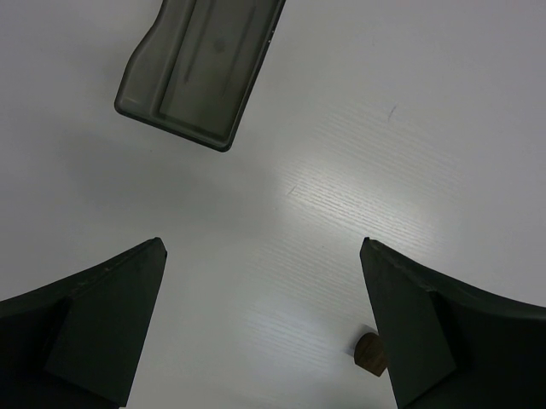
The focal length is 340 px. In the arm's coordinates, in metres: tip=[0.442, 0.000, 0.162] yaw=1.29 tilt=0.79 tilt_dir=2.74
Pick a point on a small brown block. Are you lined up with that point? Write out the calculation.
Small brown block: at (370, 358)
Spot straight below the gripper: (248, 210)
Offset right in the image ≈ 0.112 m
Offset up in the image ≈ -0.143 m
Image right, in the arm's axes = (cos(yaw), sin(yaw)) = (cos(1.29), sin(1.29)) = (0.277, 0.961)
Image up, in the arm's axes = (-sin(yaw), cos(yaw)) = (-0.961, 0.277)
Move = offset right · image right + offset up · image up = 0.112 · (0.277, 0.961) + (-0.143) · (-0.961, 0.277) = (0.168, 0.068) m
Target = tip + move = (0.442, 0.000) + (0.168, 0.068) = (0.610, 0.068) m
Distance to move = √(0.168² + 0.068²) = 0.181 m
Lined up (within 0.02 m)? 0.181 ≥ 0.02, so no
